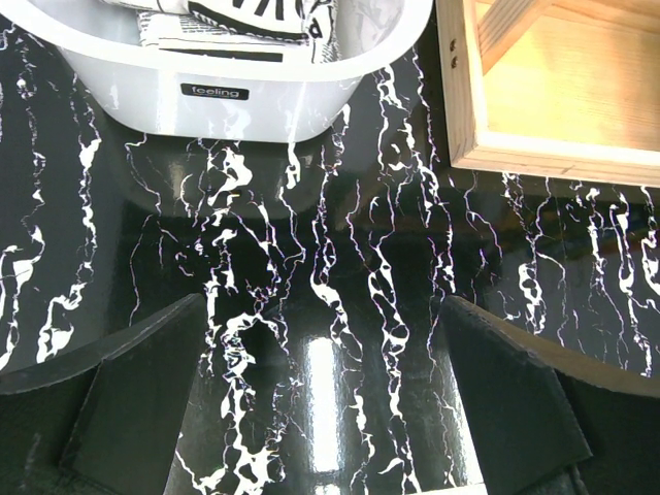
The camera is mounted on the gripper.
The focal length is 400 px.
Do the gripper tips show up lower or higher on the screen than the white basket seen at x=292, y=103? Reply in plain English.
The gripper tips are lower in the image.
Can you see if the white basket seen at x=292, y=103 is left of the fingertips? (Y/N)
Y
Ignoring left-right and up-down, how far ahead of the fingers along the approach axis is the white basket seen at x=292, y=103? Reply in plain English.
The approach-axis offset between the TCP and the white basket seen at x=292, y=103 is 19.8 centimeters.
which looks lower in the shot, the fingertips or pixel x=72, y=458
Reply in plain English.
Pixel x=72, y=458 is lower in the shot.
